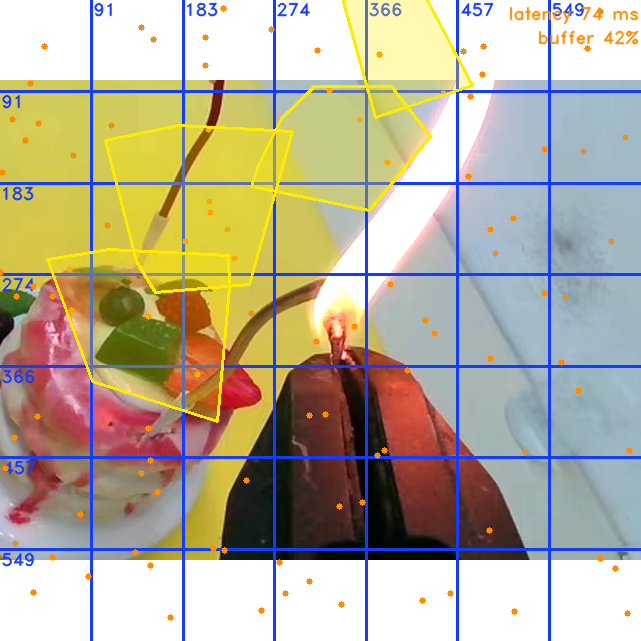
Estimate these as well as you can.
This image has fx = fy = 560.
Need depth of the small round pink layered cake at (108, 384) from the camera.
17.4cm
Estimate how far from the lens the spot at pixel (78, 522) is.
19.9cm
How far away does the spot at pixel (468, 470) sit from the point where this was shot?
6.9cm
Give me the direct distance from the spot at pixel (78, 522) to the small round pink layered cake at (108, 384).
6.3cm
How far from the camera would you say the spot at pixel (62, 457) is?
17.5cm
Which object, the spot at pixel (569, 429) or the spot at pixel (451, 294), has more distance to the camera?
the spot at pixel (451, 294)
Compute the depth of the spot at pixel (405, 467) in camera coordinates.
6.6cm
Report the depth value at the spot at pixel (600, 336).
58.9cm
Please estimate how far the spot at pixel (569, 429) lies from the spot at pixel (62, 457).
46.2cm
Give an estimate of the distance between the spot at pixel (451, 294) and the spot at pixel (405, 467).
56.0cm
